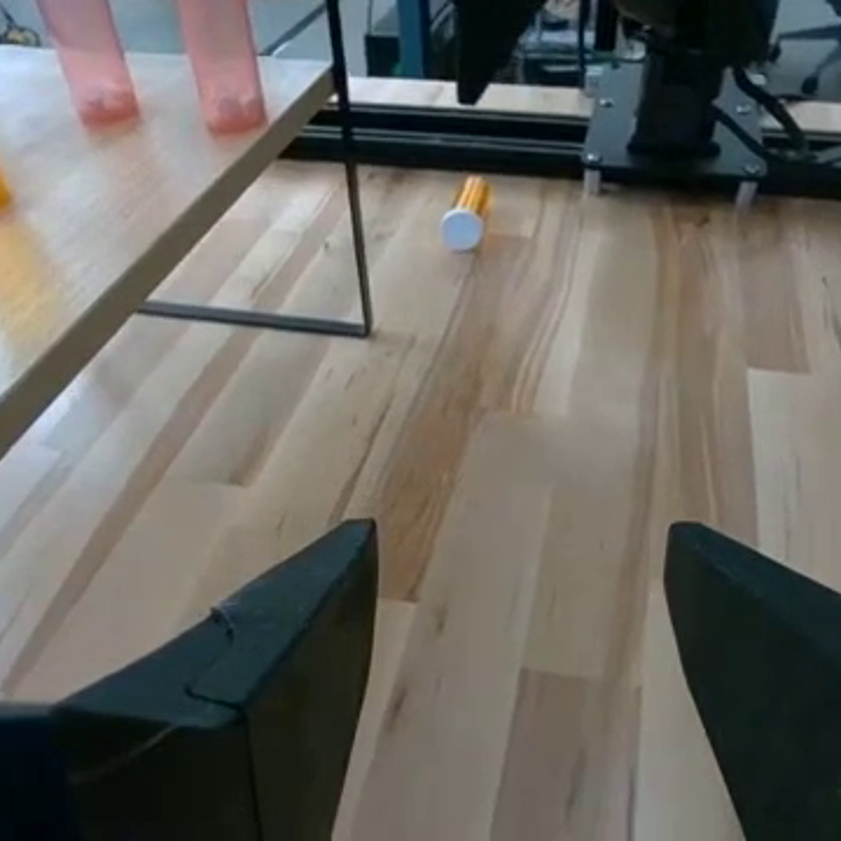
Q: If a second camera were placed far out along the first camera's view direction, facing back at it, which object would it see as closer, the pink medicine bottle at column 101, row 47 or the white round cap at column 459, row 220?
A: The white round cap
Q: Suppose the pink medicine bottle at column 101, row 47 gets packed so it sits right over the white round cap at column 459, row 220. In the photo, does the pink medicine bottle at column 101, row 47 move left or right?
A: Right
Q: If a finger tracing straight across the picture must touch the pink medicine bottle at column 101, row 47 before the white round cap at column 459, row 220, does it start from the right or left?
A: Left
